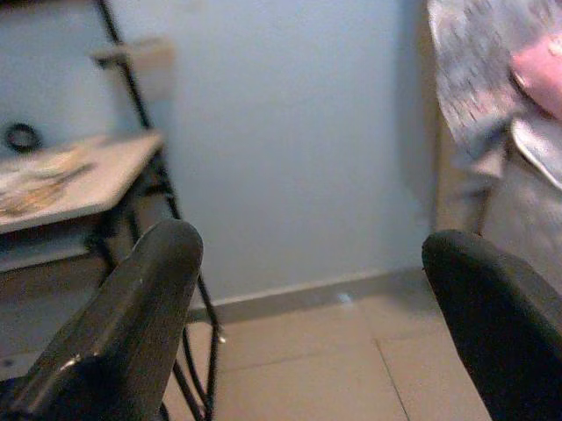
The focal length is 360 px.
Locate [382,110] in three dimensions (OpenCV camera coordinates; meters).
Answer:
(0.249, -0.253, 0.898)

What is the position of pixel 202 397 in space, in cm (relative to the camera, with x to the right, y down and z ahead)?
(-19.6, 45.5, 87.0)

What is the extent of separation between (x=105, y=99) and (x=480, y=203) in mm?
919

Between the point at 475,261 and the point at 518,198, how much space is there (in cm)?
77.0

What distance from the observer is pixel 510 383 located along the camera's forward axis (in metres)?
0.068

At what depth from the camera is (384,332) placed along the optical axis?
1.021 meters

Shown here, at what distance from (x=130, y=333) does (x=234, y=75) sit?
0.855 metres

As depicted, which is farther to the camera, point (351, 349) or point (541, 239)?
point (351, 349)

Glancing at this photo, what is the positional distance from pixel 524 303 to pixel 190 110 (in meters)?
0.882

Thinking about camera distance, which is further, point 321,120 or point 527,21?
point 321,120

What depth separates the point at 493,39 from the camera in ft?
2.302

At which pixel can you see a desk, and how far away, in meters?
[78,181], 0.563 meters

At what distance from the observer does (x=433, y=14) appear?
69.2 centimetres

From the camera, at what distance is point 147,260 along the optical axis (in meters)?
0.076

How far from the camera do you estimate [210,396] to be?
90.8 cm

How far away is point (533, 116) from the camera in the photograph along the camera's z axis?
27.42 inches

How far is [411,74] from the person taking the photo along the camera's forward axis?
0.867 meters

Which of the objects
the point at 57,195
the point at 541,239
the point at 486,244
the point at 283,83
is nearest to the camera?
the point at 486,244
